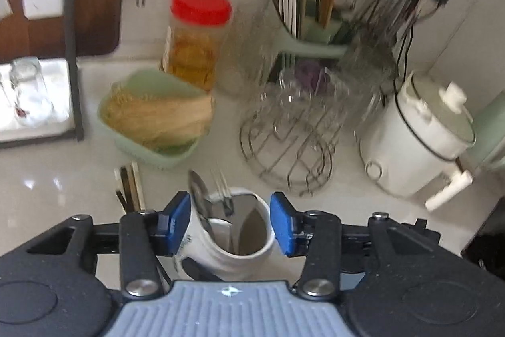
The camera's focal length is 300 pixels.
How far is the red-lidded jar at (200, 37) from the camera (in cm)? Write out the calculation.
Real size ≈ 8.6 cm
Edges: (167, 28), (221, 43)
Size in the image = √((221 − 167)² + (43 − 28)²) = 56 px
Depth = focal length × real size / size in the image = 300 × 8.6 / 56 = 46.1 cm
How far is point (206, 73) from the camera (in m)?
0.479
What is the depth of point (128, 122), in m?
0.376
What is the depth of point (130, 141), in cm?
34.6
